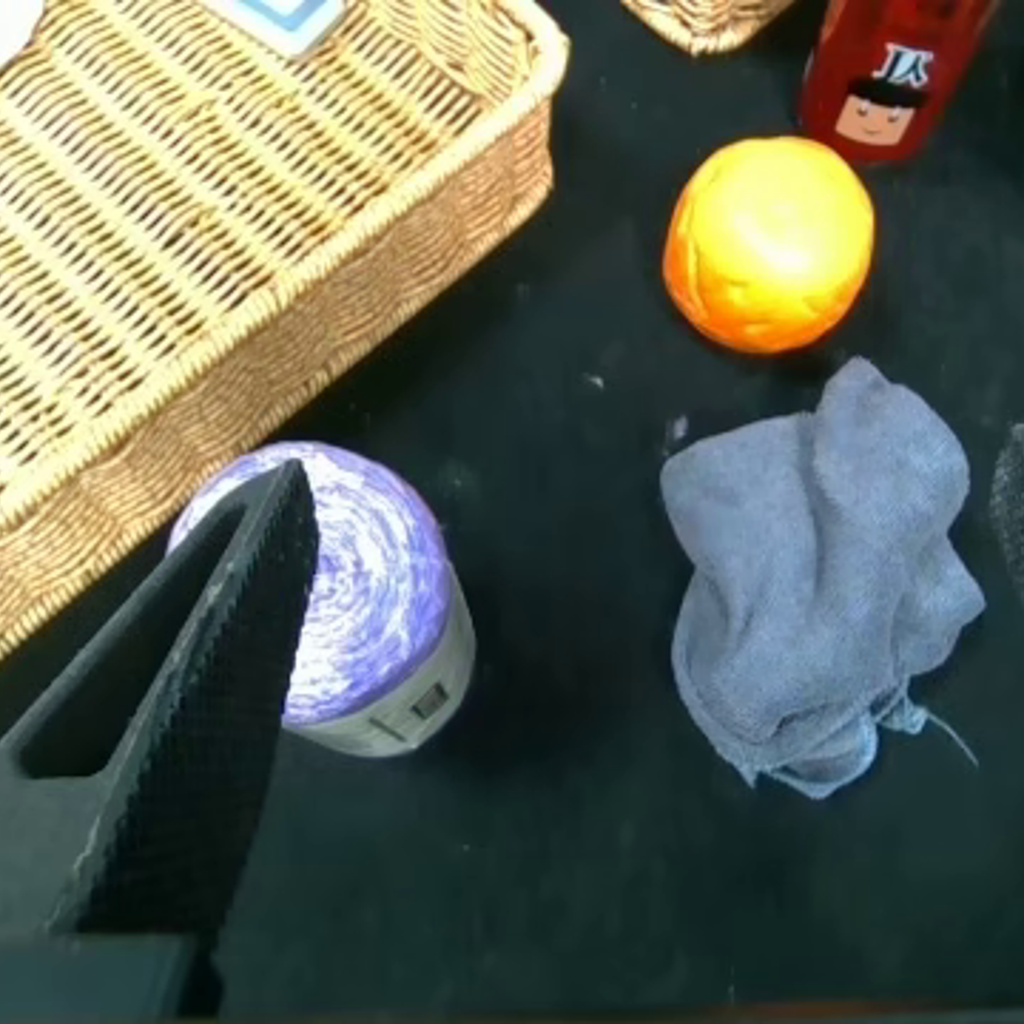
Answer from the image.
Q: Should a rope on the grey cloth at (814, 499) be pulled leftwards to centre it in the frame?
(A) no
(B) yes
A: B
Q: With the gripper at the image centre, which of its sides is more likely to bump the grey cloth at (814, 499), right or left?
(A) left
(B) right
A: B
